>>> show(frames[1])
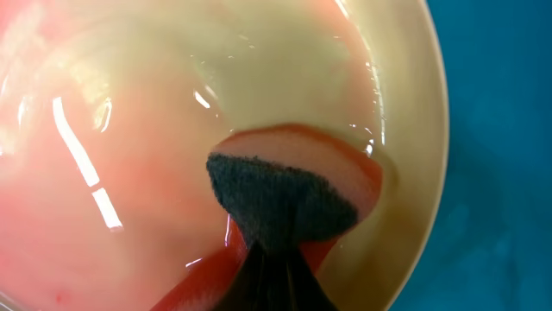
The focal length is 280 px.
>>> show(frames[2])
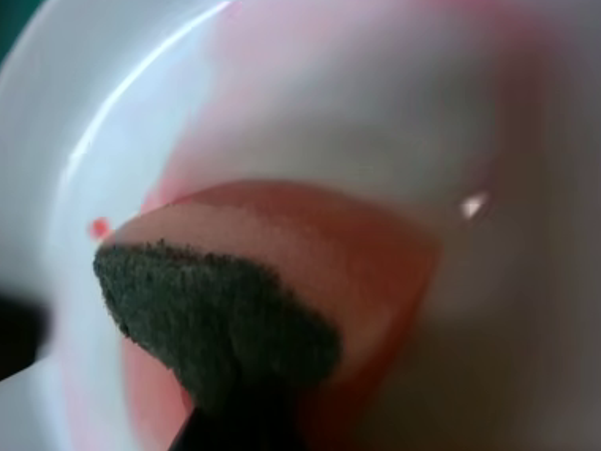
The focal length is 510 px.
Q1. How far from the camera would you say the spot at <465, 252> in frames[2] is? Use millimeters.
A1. The camera is 91 mm from the spot at <465, 252> in frames[2].

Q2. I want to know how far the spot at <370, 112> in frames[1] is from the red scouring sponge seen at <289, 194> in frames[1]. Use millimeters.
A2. Somewhere around 41 mm.

